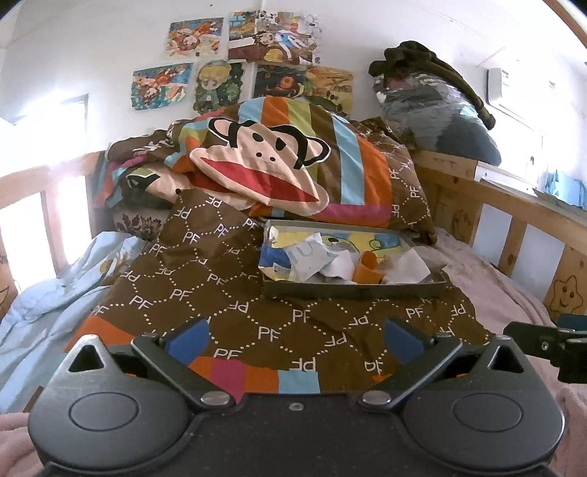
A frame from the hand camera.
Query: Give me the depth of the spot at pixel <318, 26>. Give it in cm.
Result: Around 123.0 cm.
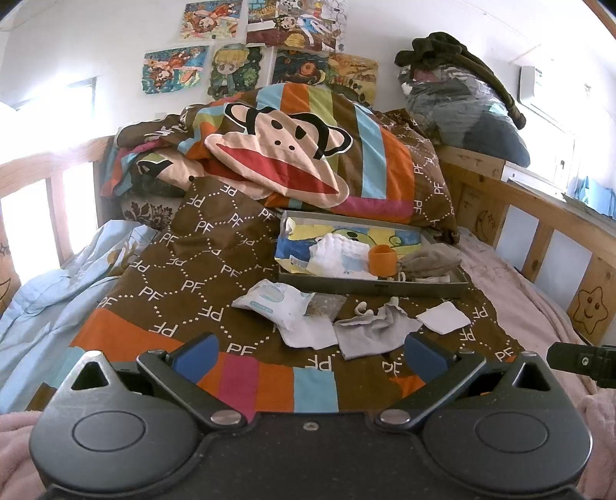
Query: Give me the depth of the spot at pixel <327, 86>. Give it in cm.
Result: Around 135.3 cm.
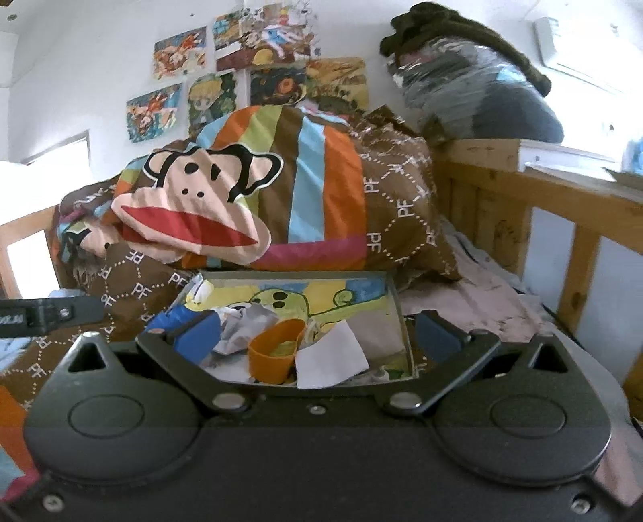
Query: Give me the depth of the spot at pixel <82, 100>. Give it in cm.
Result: Around 141.7 cm.
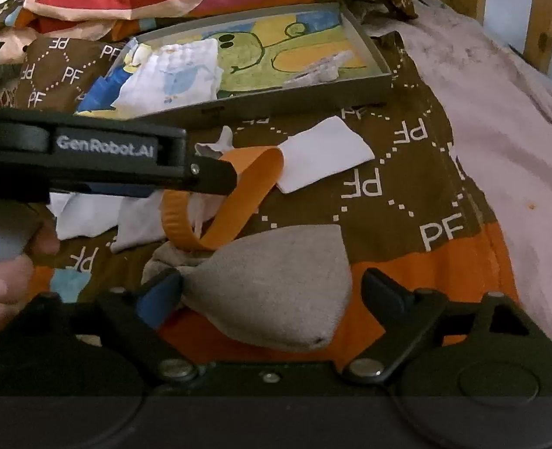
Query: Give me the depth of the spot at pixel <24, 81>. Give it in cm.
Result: Around 37.2 cm.
